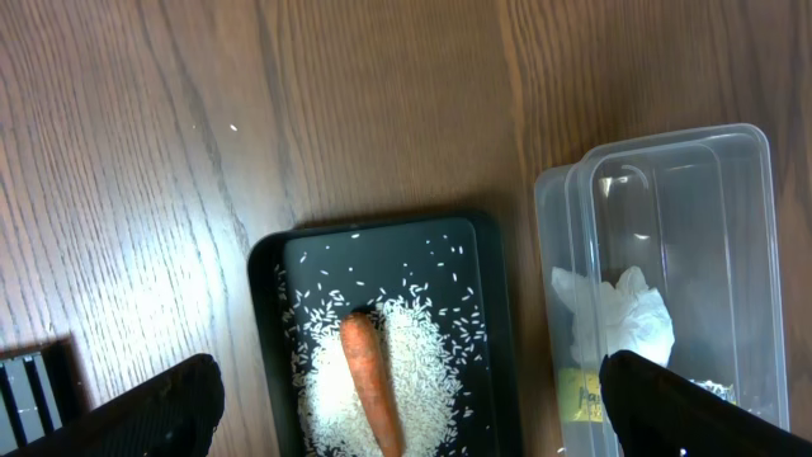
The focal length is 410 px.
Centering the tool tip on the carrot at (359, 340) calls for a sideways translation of 3.7 cm left.
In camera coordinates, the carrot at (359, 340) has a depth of 31.8 cm.
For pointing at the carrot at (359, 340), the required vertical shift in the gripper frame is down.
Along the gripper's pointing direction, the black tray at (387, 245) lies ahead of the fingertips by 22.7 cm.
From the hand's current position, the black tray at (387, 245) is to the left.
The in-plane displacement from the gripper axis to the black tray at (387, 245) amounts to 1.7 cm left and 8.9 cm down.
